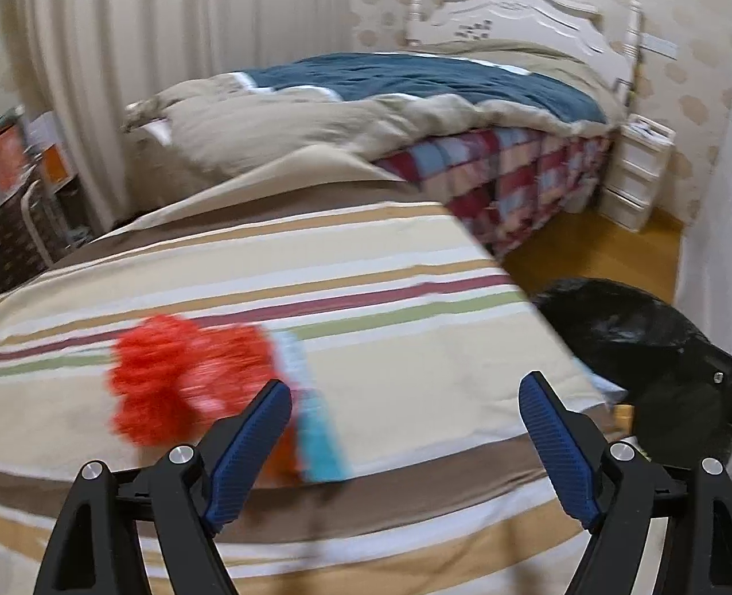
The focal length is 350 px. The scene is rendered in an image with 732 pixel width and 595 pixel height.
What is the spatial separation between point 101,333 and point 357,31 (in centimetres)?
261.7

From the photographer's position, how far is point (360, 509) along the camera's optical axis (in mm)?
139

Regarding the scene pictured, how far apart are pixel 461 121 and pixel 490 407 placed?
1.758 ft

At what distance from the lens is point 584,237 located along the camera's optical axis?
1.39 meters

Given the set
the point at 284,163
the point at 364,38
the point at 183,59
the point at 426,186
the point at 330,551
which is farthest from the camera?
the point at 364,38

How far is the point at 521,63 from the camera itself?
52.03 inches

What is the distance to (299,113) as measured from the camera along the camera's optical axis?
0.44 meters

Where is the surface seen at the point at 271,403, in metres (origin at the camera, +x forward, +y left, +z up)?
(0.103, 0.030, -0.033)

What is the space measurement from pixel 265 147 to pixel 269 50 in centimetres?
185.3

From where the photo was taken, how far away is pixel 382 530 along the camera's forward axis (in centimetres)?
13.1

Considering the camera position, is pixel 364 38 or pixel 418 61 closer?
pixel 418 61

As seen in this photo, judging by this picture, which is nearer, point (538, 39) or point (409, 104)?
point (409, 104)

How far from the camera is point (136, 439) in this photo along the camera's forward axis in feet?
0.45

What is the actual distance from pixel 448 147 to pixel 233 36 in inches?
68.35

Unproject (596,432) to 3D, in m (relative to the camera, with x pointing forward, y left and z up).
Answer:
(0.075, -0.062, -0.038)

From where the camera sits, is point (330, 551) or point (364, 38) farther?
point (364, 38)

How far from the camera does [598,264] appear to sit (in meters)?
1.24

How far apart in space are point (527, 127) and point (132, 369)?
2.825 ft

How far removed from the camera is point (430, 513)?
0.443 feet

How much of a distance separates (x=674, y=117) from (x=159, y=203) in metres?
2.67

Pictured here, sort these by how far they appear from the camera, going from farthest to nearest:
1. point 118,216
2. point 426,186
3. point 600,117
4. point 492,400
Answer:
point 118,216 > point 600,117 > point 426,186 > point 492,400

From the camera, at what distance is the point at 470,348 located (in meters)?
0.20

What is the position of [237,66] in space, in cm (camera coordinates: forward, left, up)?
(159.7, 76.8, 129.5)
